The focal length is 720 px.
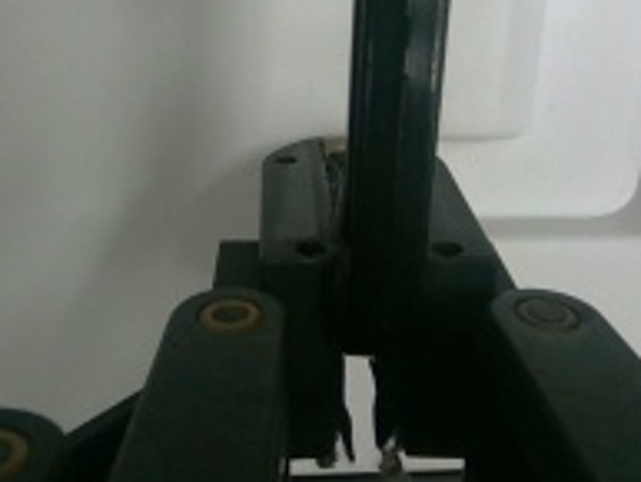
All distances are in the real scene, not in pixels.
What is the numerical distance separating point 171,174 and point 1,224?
43mm

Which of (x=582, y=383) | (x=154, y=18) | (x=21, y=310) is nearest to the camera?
(x=582, y=383)

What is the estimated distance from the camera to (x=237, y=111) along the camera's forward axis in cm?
16.5

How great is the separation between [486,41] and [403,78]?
10.5cm

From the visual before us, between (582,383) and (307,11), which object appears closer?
(582,383)

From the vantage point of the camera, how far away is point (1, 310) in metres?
0.177

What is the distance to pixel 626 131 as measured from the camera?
18.0 cm

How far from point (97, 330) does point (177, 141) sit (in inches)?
2.09

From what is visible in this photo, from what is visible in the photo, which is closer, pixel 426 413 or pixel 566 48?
pixel 426 413

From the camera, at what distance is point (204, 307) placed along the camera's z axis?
0.076 metres

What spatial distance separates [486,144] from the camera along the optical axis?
17.8cm

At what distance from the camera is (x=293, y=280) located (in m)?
0.083

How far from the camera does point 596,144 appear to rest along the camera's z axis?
18.1cm

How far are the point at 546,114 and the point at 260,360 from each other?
13.1 cm

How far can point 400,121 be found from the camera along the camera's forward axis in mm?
75

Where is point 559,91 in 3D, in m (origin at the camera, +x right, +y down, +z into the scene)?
(0.058, -0.036, 0.175)

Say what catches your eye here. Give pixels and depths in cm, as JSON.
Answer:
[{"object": "lid", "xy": [24, 81], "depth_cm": 15.9}]

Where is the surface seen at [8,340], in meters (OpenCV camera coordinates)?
(-0.079, 0.025, 0.180)
